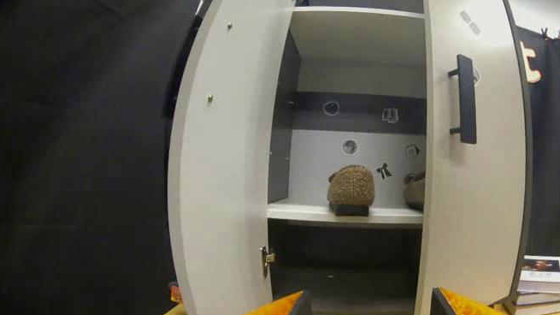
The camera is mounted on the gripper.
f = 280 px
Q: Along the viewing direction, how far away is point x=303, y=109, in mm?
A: About 764 mm from the camera.
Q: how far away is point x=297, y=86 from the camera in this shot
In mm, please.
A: I'd estimate 763 mm.
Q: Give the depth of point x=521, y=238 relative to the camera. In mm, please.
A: It's roughly 314 mm from the lens.
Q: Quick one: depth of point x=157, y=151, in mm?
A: Roughly 954 mm.
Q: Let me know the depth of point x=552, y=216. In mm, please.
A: Approximately 664 mm.
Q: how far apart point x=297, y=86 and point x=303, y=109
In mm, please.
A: Around 82 mm, point to point.
